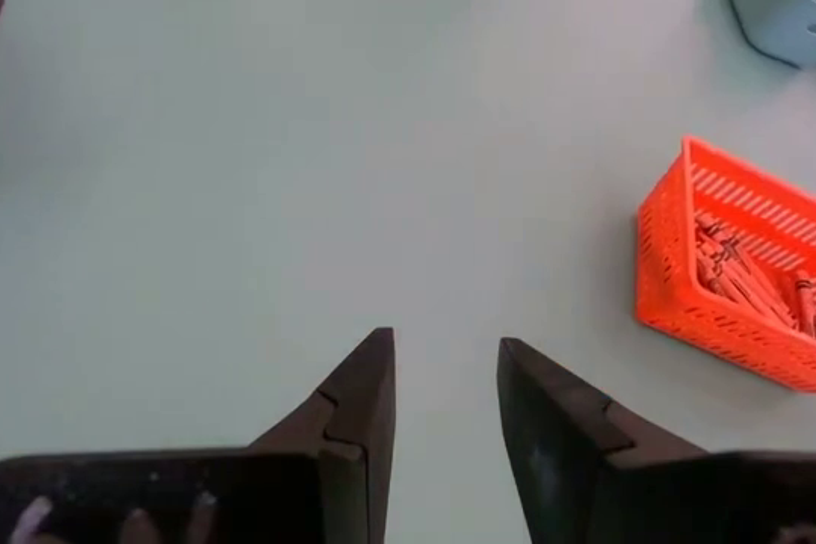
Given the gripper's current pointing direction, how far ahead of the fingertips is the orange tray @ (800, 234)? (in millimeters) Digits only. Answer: 207
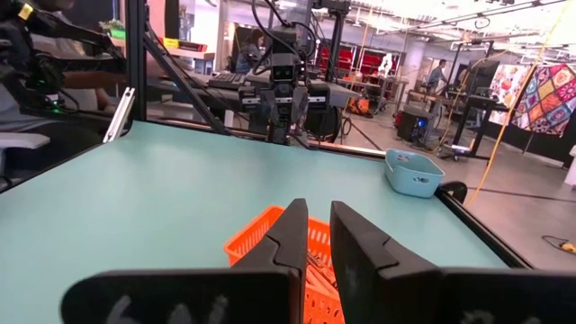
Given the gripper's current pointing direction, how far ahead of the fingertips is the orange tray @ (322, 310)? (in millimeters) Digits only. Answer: 100
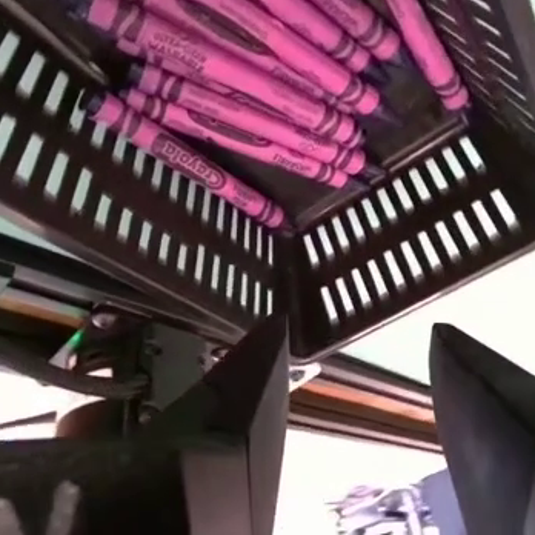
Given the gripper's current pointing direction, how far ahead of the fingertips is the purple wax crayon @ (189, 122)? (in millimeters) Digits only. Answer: 54
